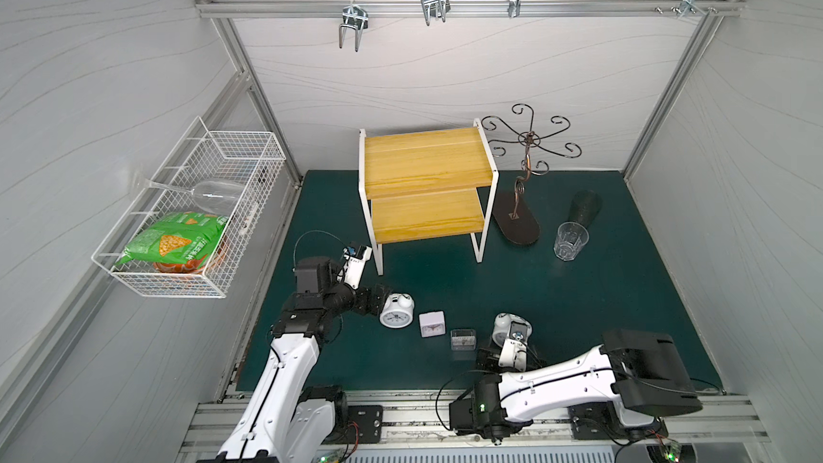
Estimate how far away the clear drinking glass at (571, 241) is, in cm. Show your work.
Edges: (567, 260), (575, 222)
Actual size ≈ 11.3 cm
Apparent size = √((575 - 567)² + (260 - 222)²) = 39 px
Focal length ≈ 350 px
Depth = focal length × actual size / apparent size = 350 × 11.3 / 39 = 101.4 cm
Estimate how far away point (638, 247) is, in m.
1.059
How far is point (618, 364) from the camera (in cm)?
47.4
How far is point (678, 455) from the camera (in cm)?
72.8
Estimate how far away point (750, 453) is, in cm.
72.1
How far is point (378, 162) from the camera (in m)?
0.795
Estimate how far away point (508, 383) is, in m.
0.536
